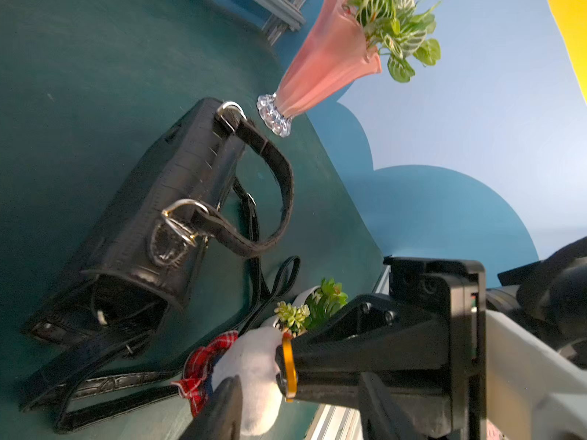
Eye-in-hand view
(1) Of the bag at x=168, y=213 and the point at x=13, y=68, which one is farther from the camera?
Solution: the point at x=13, y=68
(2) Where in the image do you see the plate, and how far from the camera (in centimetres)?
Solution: I can't spot any plate.
(3) Does the camera see the point at x=255, y=85 from a shorter distance than the point at x=97, y=411? Yes or no?
Solution: no
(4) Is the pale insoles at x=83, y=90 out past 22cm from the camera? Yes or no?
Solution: I don't see the pale insoles anywhere in the frame.
(5) Give a pixel on the desk, and its distance along the optical axis in centimetres.
Solution: x=30, y=114, 22.7cm
(6) Which lies at the greater depth: the point at x=101, y=360 or the point at x=283, y=50?
Solution: the point at x=283, y=50
